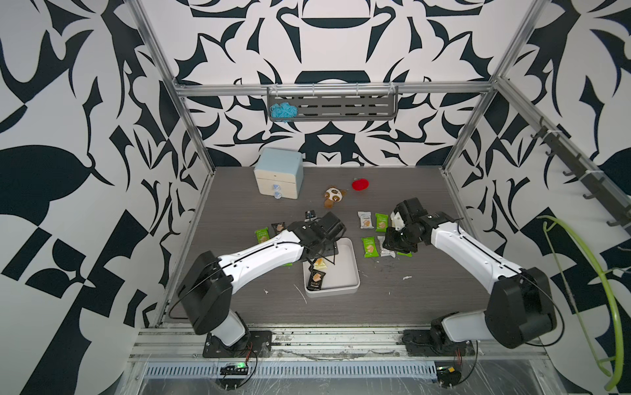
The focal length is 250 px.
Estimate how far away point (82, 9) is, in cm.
59.5
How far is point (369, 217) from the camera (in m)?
1.028
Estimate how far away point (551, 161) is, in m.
0.718
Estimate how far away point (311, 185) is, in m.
1.145
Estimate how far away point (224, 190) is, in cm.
115.3
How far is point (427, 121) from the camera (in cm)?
107.5
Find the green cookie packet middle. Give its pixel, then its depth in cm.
(369, 243), 95.5 cm
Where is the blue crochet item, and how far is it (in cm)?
(285, 111), 92.5 cm
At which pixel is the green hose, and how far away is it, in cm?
(612, 383), 51.8 cm
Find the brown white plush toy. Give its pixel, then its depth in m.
(333, 194), 1.082 m
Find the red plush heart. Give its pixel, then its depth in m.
(361, 184), 1.140 m
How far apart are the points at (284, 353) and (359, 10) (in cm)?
106.1
